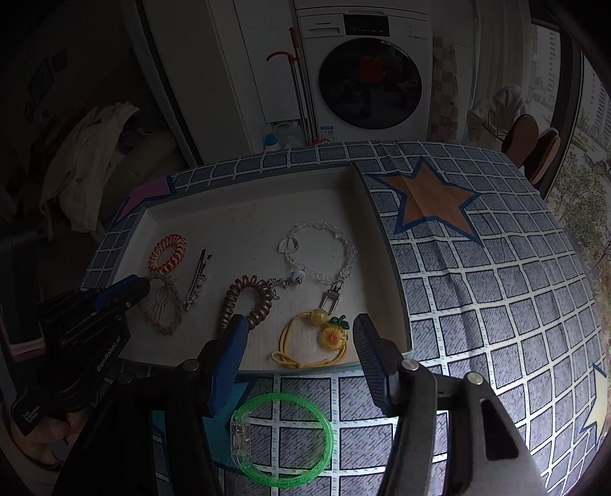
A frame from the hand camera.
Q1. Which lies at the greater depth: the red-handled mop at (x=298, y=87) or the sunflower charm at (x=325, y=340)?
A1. Looks like the red-handled mop.

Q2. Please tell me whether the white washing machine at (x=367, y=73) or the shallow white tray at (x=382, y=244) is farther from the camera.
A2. That's the white washing machine.

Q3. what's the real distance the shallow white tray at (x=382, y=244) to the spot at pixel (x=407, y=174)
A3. About 155 mm apart.

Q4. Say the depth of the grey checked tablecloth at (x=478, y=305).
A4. The camera is 159 mm from the grey checked tablecloth at (x=478, y=305).

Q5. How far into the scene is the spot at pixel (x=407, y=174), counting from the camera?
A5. The camera is 274 mm from the spot at pixel (x=407, y=174).

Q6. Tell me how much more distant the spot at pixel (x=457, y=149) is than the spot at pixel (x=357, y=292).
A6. About 105 mm.

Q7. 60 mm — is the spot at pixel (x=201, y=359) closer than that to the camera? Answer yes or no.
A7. no

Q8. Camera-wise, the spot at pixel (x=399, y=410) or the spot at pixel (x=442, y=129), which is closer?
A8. The nearer one is the spot at pixel (x=399, y=410).

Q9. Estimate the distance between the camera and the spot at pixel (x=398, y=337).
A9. 148 mm, roughly.

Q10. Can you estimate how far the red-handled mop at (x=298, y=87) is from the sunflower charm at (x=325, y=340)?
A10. Looks like 954 mm.

